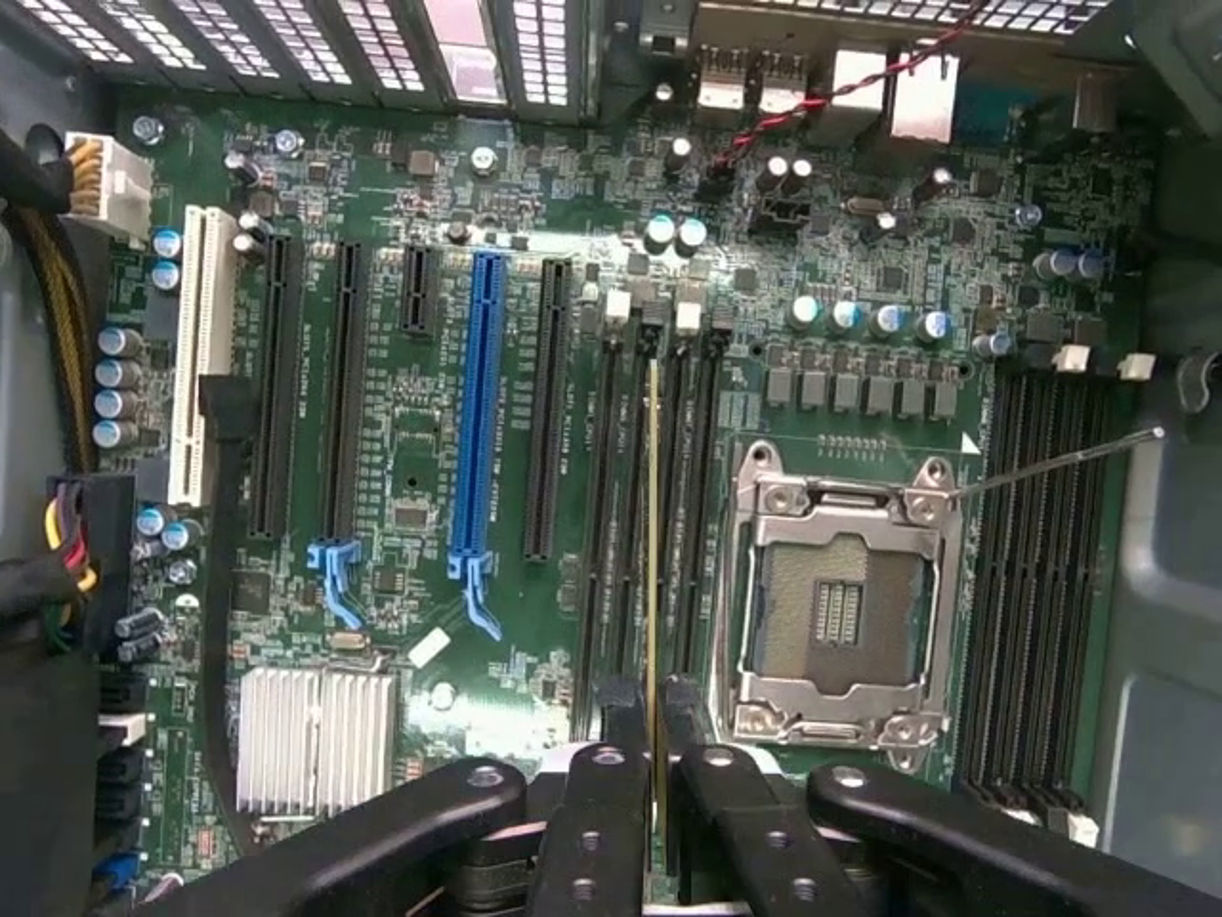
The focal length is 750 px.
If the wrist camera were aimed at the CPU socket, which way should it pan to aim at the finned silver heatsink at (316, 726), left or right? Return JSON.
Answer:
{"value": "left"}
When handing tools across in bottom-to-top image order, which of the CPU socket or the finned silver heatsink passes over last? Return JSON.
Answer:
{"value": "the CPU socket"}
If the image were rotated a full 360 degrees, which side would the finned silver heatsink be on, right or left? Return JSON.
Answer:
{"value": "left"}
Claim one says the finned silver heatsink is the smaller object; claim two says the CPU socket is the smaller object. Which is right, claim one or claim two? Return JSON.
Answer:
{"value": "claim one"}
If the CPU socket and the finned silver heatsink were each laid flat in a case, which would need the shorter case, the finned silver heatsink or the CPU socket? Return JSON.
Answer:
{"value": "the finned silver heatsink"}
